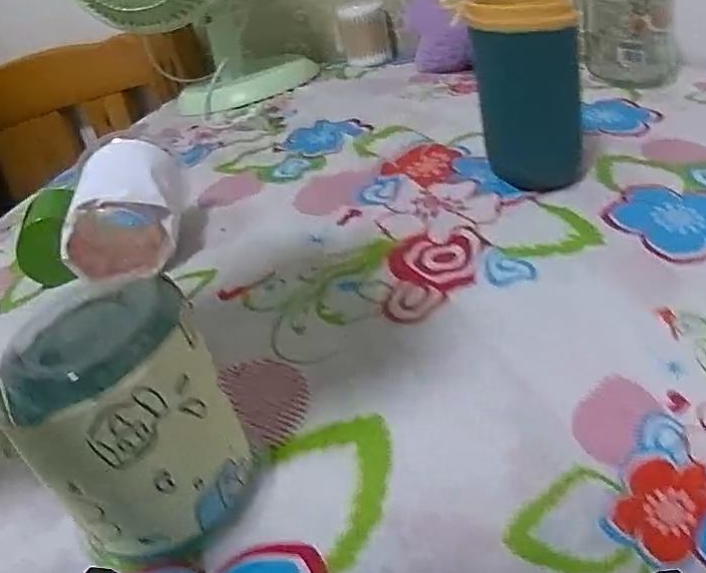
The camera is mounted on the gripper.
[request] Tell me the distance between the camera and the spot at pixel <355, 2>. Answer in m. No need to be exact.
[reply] Around 0.69 meters.
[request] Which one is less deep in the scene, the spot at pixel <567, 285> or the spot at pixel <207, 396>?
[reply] The spot at pixel <207, 396>.
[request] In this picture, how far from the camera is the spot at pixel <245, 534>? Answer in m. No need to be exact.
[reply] Around 0.18 meters.
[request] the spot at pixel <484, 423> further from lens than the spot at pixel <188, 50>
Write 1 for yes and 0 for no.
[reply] 0
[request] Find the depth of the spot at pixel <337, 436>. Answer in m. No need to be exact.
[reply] Around 0.21 meters.
